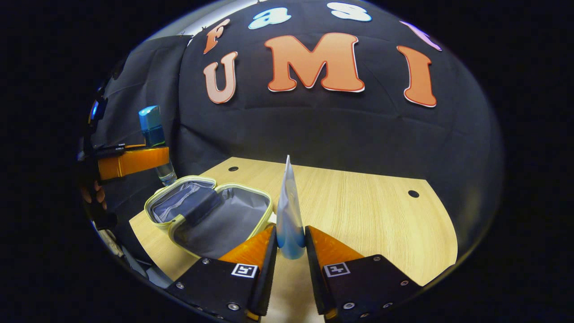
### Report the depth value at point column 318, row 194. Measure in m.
0.492m.

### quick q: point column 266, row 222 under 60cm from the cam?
Yes.

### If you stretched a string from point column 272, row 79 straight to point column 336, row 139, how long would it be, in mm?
377mm.

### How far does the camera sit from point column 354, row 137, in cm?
50.9cm.

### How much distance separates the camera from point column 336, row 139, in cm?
54.3cm.

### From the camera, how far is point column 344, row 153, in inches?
22.4in.

